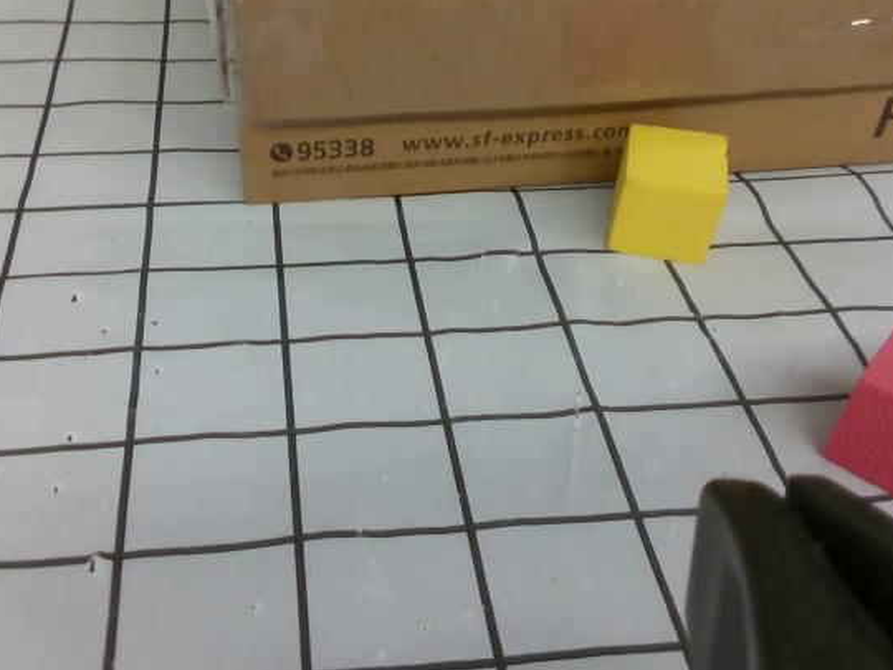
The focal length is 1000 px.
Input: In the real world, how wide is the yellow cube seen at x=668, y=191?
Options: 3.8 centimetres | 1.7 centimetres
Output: 3.8 centimetres
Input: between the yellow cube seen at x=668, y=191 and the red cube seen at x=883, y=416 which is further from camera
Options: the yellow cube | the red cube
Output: the yellow cube
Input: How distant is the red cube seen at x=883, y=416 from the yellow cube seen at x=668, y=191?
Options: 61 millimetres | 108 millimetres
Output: 108 millimetres
